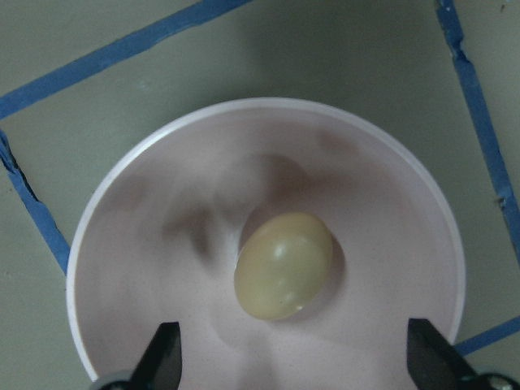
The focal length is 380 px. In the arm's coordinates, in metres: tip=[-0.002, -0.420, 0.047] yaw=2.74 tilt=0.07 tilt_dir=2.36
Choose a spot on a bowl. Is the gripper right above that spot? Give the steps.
Bowl: pixel (165, 227)
Where the gripper would land: (287, 315)
Gap right in the picture ≈ -0.058 m
Gap up in the picture ≈ 0.039 m
Picture right, in the arm's axes = (cos(yaw), sin(yaw)) = (cos(2.74), sin(2.74)) = (-0.920, 0.391)
Picture up, in the arm's axes = (-sin(yaw), cos(yaw)) = (-0.391, -0.920)
Move = gap right * picture right + gap up * picture up = -0.058 * (-0.920, 0.391) + 0.039 * (-0.391, -0.920) = (0.038, -0.059) m
New position = tip + move = (-0.002, -0.420) + (0.038, -0.059) = (0.036, -0.479) m
Distance to move = sqrt(0.038^2 + (-0.059)^2) = 0.070 m
Lined up (within 0.02 m)? 0.070 >= 0.02, so no
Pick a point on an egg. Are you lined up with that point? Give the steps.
Egg: pixel (284, 262)
Where the gripper would land: (287, 315)
Gap right in the picture ≈ -0.001 m
Gap up in the picture ≈ 0.027 m
Picture right, in the arm's axes = (cos(yaw), sin(yaw)) = (cos(2.74), sin(2.74)) = (-0.920, 0.391)
Picture up, in the arm's axes = (-sin(yaw), cos(yaw)) = (-0.391, -0.920)
Move = gap right * picture right + gap up * picture up = -0.001 * (-0.920, 0.391) + 0.027 * (-0.391, -0.920) = (-0.010, -0.025) m
New position = tip + move = (-0.002, -0.420) + (-0.010, -0.025) = (-0.012, -0.445) m
Distance to move = sqrt((-0.010)^2 + (-0.025)^2) = 0.027 m
Lined up (within 0.02 m)? 0.027 >= 0.02, so no
